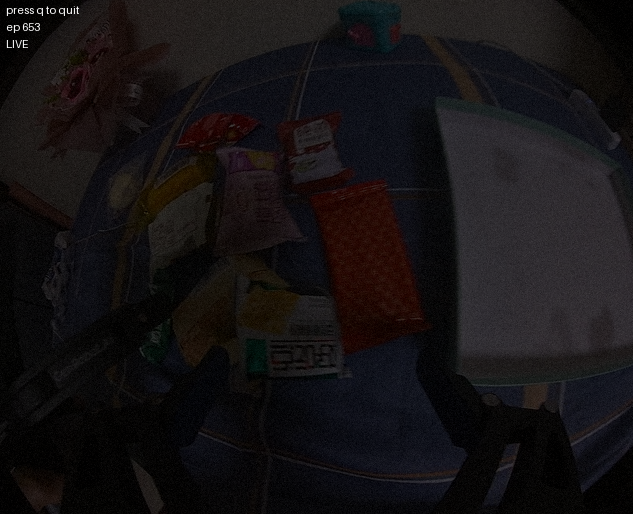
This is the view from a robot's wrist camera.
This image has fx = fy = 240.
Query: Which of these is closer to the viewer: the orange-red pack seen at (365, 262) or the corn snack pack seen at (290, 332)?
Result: The closer one is the corn snack pack.
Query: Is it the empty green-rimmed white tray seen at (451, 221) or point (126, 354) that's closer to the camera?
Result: The closer one is point (126, 354).
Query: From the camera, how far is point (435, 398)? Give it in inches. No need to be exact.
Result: Close to 3 in.
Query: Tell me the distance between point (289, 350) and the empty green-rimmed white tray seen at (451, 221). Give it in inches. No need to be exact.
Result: I get 5 in.
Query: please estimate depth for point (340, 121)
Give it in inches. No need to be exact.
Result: Point (340, 121) sits about 8 in away.
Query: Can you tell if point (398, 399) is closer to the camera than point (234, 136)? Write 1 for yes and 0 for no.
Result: 1
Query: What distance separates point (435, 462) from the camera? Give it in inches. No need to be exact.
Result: 5 in, roughly.
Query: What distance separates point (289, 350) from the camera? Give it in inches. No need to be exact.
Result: Roughly 5 in from the viewpoint.
